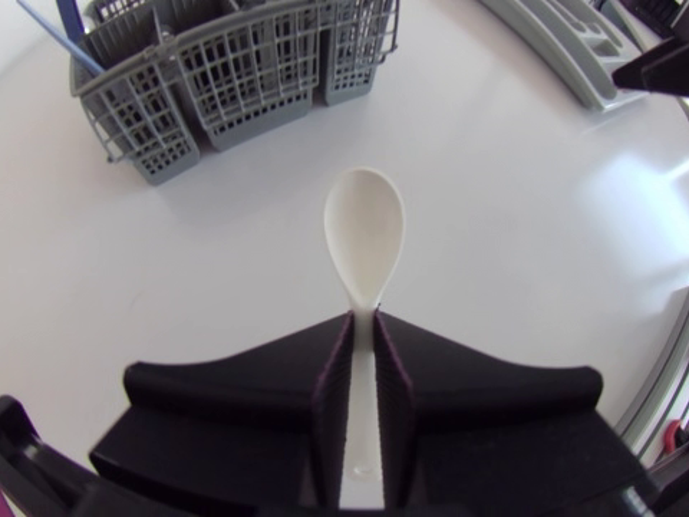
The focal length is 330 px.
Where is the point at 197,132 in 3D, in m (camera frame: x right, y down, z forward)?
(-0.125, -0.103, 0.239)

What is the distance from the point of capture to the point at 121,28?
0.462 feet

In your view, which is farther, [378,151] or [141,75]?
[378,151]

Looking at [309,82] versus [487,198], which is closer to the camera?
[309,82]

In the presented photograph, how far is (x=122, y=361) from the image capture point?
0.617 ft

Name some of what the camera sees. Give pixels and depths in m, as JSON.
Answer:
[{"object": "white spoon", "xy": [365, 246], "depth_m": 0.110}]

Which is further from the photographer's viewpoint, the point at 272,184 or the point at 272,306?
the point at 272,184

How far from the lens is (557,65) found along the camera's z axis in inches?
11.71

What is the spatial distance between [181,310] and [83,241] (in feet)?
0.381

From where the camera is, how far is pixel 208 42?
0.140 meters

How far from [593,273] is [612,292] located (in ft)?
0.105

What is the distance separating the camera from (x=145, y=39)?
0.529 ft

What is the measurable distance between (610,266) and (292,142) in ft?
1.043

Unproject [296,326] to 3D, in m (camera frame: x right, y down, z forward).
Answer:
(-0.031, 0.045, 0.208)

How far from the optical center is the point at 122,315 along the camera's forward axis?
197 mm

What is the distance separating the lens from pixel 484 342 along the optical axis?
21.3 cm

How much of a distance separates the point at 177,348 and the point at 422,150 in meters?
0.241

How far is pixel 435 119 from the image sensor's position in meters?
0.264
